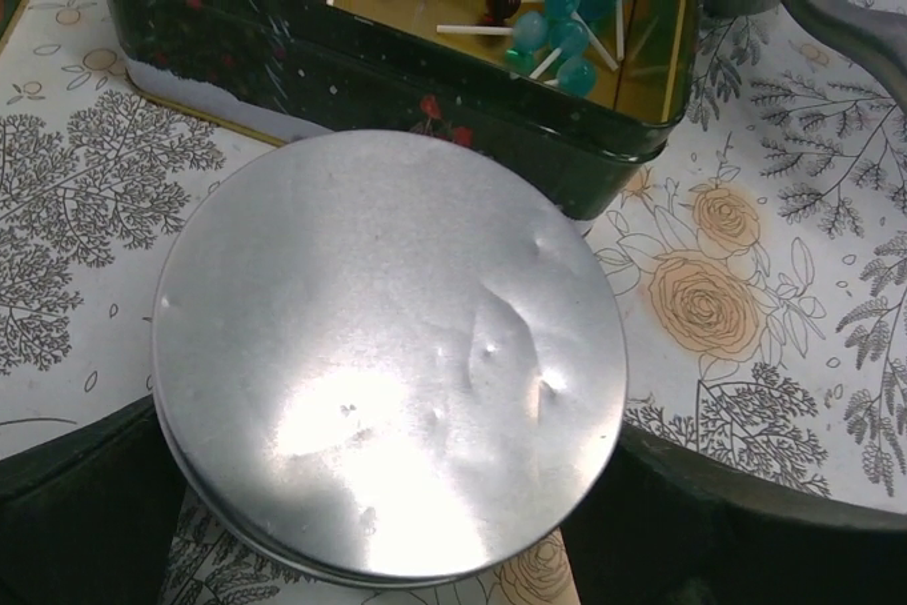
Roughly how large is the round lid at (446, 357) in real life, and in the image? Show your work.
Physical span ≈ 7.8 cm
Opposite edges: (153, 357), (625, 357)
Span in pixels = 625 − 153 = 472 px
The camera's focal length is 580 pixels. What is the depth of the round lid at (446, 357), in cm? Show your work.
Depth = focal length × physical span ÷ span in pixels = 580 × 7.8 ÷ 472 = 9.6 cm
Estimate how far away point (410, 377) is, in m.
0.09
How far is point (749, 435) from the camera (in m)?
0.17
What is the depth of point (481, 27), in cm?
21.8
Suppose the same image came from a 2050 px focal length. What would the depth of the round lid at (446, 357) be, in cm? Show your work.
Depth = focal length × physical span ÷ span in pixels = 2050 × 7.8 ÷ 472 = 33.9 cm
